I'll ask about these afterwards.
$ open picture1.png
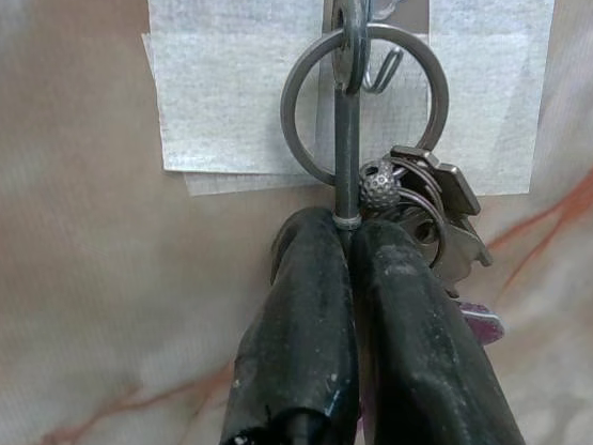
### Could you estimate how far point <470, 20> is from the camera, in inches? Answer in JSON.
{"answer_in": 3.9}

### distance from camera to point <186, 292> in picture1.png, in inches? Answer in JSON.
{"answer_in": 4.4}

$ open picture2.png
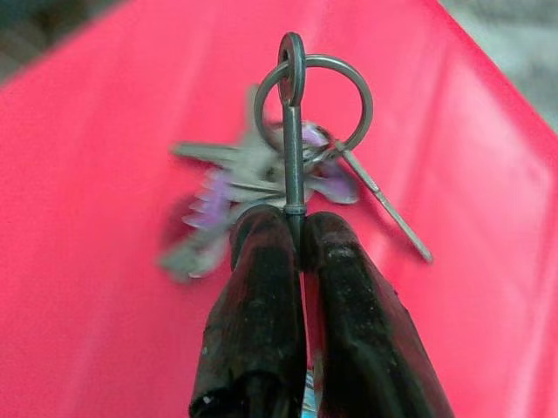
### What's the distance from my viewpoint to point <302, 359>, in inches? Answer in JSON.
{"answer_in": 2.2}

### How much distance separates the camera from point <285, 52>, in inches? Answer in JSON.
{"answer_in": 3.9}

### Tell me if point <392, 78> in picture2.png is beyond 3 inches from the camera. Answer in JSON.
{"answer": true}

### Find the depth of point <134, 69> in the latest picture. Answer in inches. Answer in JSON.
{"answer_in": 6.2}

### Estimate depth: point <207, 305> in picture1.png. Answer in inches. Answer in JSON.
{"answer_in": 4.6}

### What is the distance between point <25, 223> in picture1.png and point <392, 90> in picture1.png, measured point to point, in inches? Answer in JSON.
{"answer_in": 3.5}

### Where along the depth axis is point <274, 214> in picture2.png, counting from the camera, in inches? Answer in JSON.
{"answer_in": 3.5}

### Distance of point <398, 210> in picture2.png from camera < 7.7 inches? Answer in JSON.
{"answer": true}

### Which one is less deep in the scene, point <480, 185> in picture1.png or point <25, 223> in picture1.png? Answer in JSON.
{"answer": "point <25, 223> in picture1.png"}

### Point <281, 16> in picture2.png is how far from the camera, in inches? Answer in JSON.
{"answer_in": 6.6}

